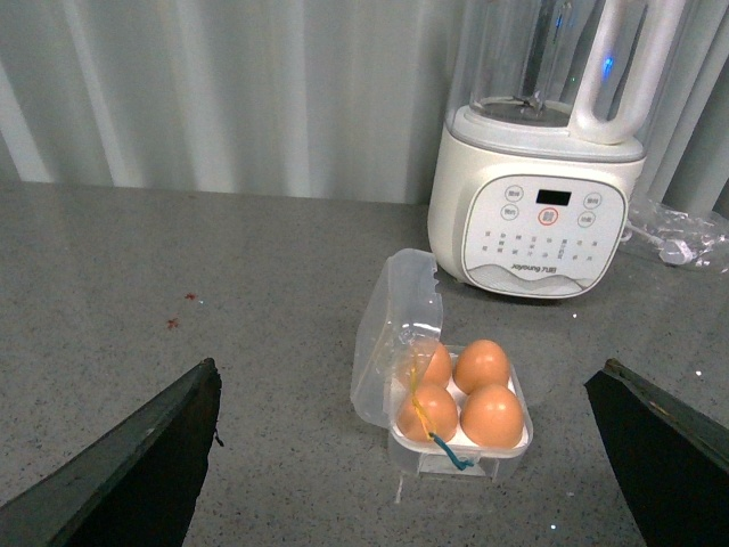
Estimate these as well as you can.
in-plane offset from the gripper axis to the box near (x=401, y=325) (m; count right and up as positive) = [0.012, -0.077]
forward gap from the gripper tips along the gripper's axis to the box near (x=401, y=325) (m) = 0.127
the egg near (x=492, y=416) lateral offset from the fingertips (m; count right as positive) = 0.077
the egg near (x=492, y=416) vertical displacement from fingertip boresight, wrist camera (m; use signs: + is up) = -0.161
